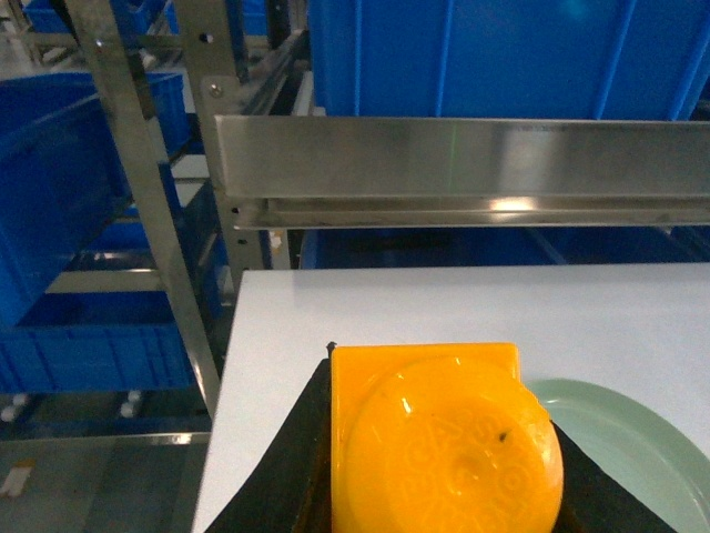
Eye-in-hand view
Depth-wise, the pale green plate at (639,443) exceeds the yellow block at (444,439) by 26.9 centimetres.
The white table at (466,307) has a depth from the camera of 45.4 centimetres.
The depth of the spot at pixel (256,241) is 55.0 centimetres.
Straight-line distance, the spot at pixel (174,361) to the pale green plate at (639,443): 78.9 centimetres.
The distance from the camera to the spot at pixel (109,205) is 66.1 centimetres.
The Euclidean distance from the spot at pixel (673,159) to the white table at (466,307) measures 21.9 centimetres.
